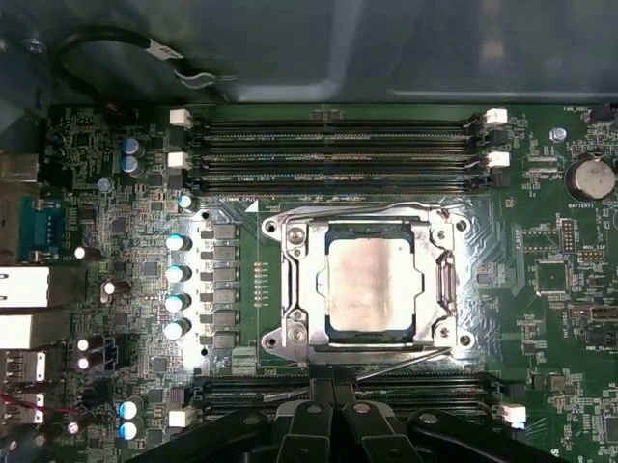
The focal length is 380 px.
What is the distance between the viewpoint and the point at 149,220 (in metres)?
0.191

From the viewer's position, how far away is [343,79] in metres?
0.177

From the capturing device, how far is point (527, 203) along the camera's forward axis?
0.194 meters

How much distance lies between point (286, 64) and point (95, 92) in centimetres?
8.6

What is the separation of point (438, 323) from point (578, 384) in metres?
0.078

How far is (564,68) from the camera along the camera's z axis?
0.166 m

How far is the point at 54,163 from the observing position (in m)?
0.178

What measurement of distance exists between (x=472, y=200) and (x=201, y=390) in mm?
161

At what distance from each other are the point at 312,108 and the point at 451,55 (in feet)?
0.227

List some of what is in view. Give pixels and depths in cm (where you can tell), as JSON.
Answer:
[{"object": "motherboard", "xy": [116, 192], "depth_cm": 19.2}, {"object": "cpu", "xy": [373, 288], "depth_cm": 18.2}, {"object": "thin wire lever", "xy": [404, 364]}, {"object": "metal-framed socket", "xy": [289, 290], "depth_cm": 18.5}]

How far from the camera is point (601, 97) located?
0.193m

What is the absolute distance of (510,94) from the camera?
0.190m

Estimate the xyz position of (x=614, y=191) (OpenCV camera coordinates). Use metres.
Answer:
(0.159, -0.024, 0.195)

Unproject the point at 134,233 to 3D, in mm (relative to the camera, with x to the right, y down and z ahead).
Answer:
(-86, -2, 190)

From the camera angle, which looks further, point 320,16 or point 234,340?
point 234,340

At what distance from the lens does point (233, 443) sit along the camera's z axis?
0.097 meters

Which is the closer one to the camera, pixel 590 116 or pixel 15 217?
pixel 15 217
